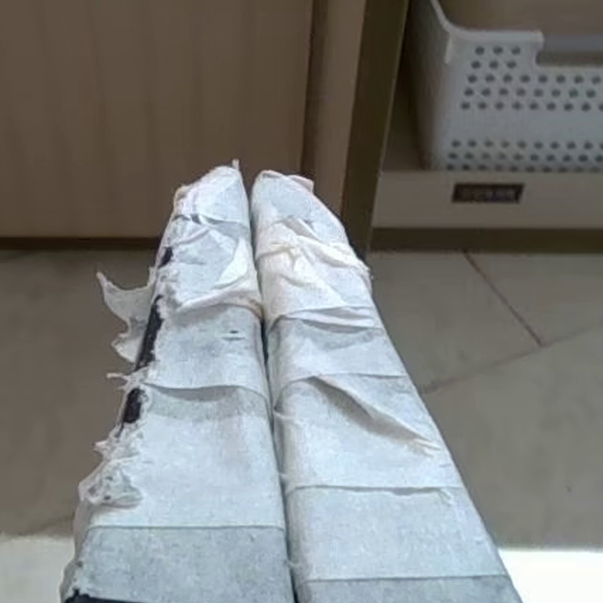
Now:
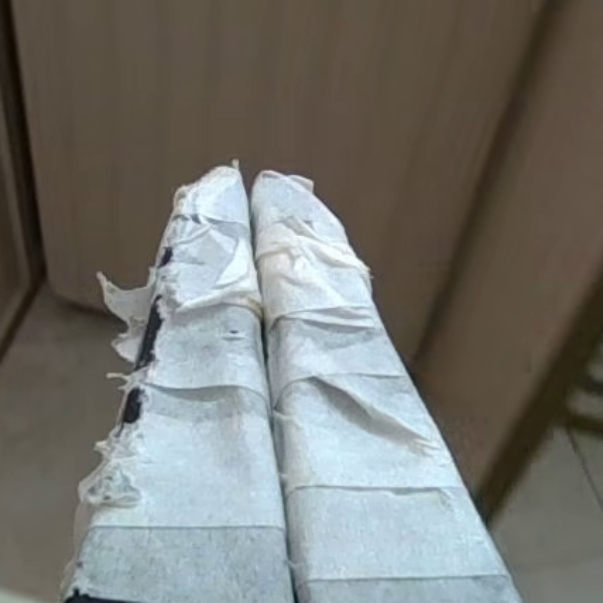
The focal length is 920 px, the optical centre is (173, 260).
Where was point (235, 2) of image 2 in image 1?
out of view
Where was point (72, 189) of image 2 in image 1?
out of view
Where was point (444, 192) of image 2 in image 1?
[283, 1]
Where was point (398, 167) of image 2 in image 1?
out of view
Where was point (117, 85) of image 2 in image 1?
out of view
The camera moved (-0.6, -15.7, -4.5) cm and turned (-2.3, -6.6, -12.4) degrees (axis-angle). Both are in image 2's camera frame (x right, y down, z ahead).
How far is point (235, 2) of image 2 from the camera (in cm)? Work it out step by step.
In image 1: out of view, so can't triangulate
Estimated depth ≈ 72.0 cm
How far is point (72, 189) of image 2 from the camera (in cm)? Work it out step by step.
In image 1: out of view, so can't triangulate
Estimated depth ≈ 94.4 cm
